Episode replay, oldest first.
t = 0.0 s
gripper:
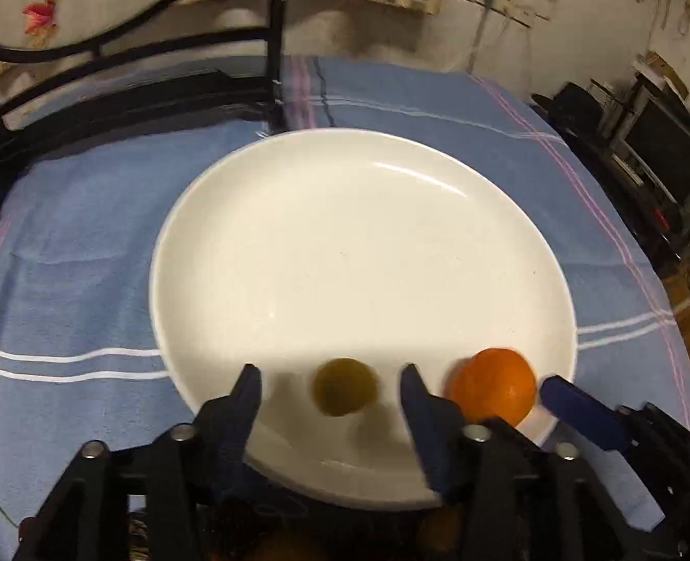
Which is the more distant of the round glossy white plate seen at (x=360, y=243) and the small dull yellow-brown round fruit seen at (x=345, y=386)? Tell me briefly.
The round glossy white plate is deeper.
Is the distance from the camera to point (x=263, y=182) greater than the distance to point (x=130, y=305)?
yes
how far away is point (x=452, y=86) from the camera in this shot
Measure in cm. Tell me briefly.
Maybe 44.0 centimeters.
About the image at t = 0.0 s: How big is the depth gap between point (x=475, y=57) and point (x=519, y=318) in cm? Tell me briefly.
Looks like 62.1 centimeters.
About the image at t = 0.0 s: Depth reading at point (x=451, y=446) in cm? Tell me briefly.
I'd estimate 7.2 centimeters.
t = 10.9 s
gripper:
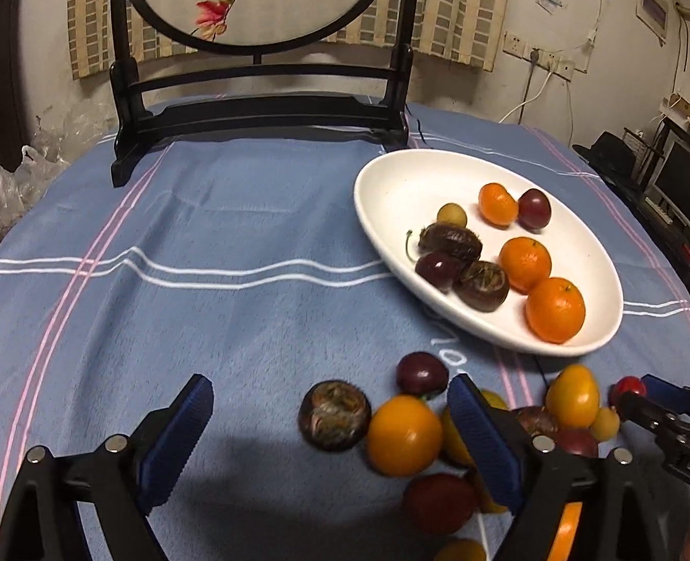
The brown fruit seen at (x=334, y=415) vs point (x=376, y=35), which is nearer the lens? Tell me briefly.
The brown fruit seen at (x=334, y=415) is in front.
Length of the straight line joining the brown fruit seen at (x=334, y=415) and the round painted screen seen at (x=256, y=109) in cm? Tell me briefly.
35.0 centimeters
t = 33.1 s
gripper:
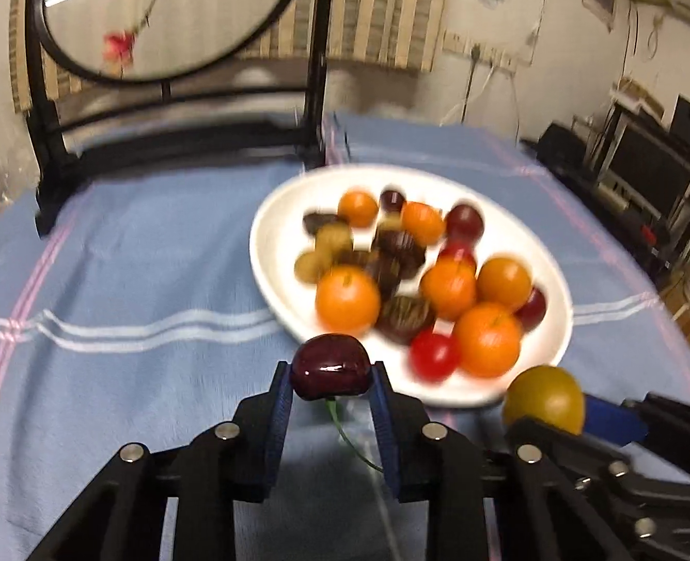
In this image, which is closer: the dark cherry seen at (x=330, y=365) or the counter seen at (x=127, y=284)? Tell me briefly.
The dark cherry is the nearer one.
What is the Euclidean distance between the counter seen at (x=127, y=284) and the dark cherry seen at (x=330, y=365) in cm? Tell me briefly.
~19.1 centimeters
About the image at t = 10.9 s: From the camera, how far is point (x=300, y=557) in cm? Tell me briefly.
About 9.8 centimeters.
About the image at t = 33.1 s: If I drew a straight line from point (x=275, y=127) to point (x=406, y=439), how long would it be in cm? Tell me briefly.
About 35.2 centimeters apart.
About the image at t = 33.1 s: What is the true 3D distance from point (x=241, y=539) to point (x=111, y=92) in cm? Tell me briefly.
114.9 centimeters or so.
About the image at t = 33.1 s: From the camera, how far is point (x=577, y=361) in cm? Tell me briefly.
Roughly 20.6 centimeters.
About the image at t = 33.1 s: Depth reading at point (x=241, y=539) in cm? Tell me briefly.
It's about 10.5 centimeters away.
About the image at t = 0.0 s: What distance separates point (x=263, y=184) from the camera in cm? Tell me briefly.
I'd say 20.8 centimeters.
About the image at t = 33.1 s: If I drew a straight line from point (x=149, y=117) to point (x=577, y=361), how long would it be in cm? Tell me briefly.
They're about 118.8 centimeters apart.
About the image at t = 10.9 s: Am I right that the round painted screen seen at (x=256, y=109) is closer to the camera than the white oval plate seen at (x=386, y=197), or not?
no
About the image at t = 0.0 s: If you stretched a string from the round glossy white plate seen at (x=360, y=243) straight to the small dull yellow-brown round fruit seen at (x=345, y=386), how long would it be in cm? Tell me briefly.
Just about 9.6 centimeters.
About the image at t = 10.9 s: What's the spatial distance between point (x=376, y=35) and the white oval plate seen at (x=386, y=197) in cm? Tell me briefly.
Roughly 79.9 centimeters.
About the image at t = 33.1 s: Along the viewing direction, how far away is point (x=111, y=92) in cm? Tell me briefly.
About 66.8 centimeters from the camera.
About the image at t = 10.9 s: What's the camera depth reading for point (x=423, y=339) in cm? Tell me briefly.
Approximately 18.7 centimeters.
